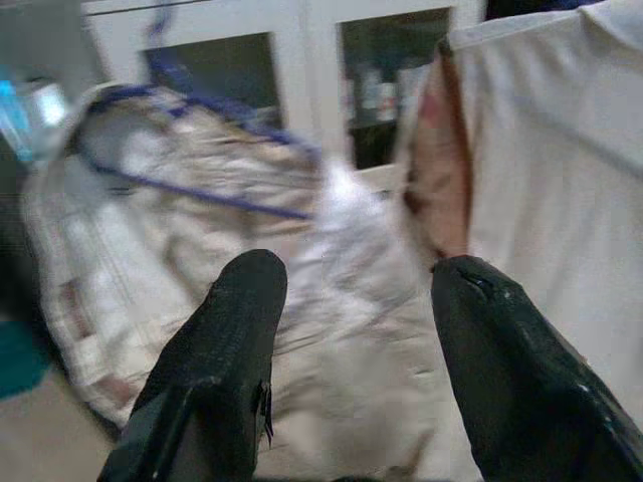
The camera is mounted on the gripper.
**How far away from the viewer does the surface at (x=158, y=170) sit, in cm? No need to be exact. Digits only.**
34

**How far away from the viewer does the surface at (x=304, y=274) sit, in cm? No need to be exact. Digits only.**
27

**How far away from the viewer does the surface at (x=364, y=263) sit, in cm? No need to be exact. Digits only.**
29

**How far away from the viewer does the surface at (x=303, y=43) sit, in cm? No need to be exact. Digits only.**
81

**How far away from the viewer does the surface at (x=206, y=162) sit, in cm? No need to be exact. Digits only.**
32

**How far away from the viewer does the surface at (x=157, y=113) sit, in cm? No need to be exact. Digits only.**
32

